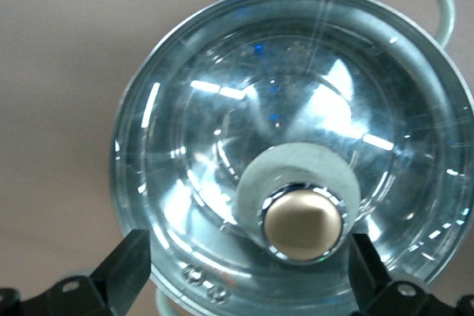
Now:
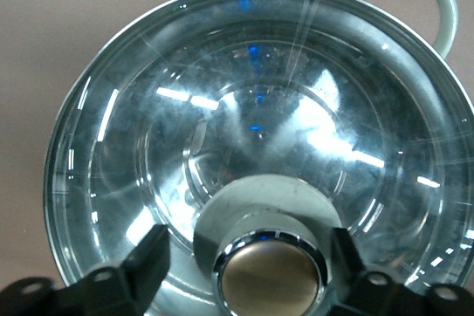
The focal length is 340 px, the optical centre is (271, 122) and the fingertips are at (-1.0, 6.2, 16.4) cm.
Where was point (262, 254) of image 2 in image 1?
[296, 201]
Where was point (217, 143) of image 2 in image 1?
[245, 129]
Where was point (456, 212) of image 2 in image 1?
[453, 191]
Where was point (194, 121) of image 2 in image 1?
[223, 109]
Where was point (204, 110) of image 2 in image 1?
[232, 99]
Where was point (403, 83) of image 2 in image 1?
[408, 69]
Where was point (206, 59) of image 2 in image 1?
[234, 54]
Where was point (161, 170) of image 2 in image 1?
[195, 152]
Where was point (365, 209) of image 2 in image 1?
[375, 181]
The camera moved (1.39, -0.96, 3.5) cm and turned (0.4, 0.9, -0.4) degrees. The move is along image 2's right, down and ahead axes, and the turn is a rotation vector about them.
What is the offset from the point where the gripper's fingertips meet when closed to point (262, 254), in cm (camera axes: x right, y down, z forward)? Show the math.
In image 1: (296, 201)
Lens distortion: small
Corrected for the turn = (296, 201) rotated by (-0.4, -0.9, 0.4) degrees = (290, 204)
Shift in y = 204 - 254 = -50 px
Pixels from centre = 204 - 122 = 82 px
Depth = (focal length * move down - pixels from centre * move ahead) / shift = (340 * (-0.96) - 82 * 3.5) / (-50) = (-326.4 - 287) / (-50) = -613.4 / (-50) = 12.3 cm
Right of the camera = (x - centre x) * depth / focal length = (262 - 271) * 12.3 / 340 = -0.3 cm
Down from the camera = (y - centre y) * depth / focal length = (254 - 122) * 12.3 / 340 = 4.8 cm
Offset = (right, down, depth) - fingertips = (-0.3, 4.8, 12.3) - (-1.0, 6.2, 16.4) = (0.7, -1.4, -4.1) cm
Between the fingers? maybe
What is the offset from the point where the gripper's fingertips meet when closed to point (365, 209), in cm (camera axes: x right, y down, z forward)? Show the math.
In image 1: (375, 181)
Lens distortion: small
Corrected for the turn = (375, 181) rotated by (-0.4, -0.9, 0.4) degrees = (369, 184)
Shift in y = 184 - 209 = -25 px
Pixels from centre = 184 - 122 = 62 px
Depth = (focal length * move down - pixels from centre * move ahead) / shift = (340 * (-0.96) - 62 * 3.5) / (-25) = (-326.4 - 217) / (-25) = -543.4 / (-25) = 21.7 cm
Right of the camera = (x - centre x) * depth / focal length = (365 - 271) * 21.7 / 340 = 6.0 cm
Down from the camera = (y - centre y) * depth / focal length = (209 - 122) * 21.7 / 340 = 5.6 cm
Offset = (right, down, depth) - fingertips = (6.0, 5.6, 21.7) - (-1.0, 6.2, 16.4) = (7.0, -0.6, 5.3) cm
Between the fingers? no
